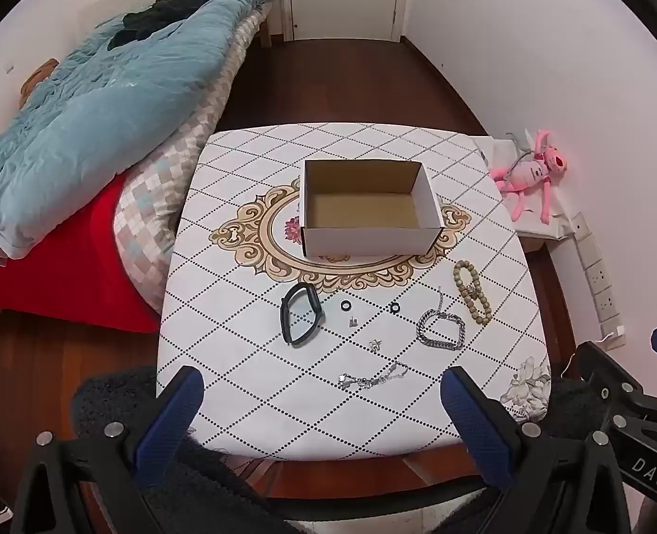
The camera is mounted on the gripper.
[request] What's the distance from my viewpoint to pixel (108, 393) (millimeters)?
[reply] About 256 millimeters.
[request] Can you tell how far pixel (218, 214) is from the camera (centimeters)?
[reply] I'd say 42.7 centimeters.
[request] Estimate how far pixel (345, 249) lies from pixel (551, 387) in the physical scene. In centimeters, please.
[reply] Around 38.7 centimeters.
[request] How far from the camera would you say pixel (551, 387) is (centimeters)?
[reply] I'd estimate 31.5 centimeters.
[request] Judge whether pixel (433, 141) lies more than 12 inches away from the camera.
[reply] yes
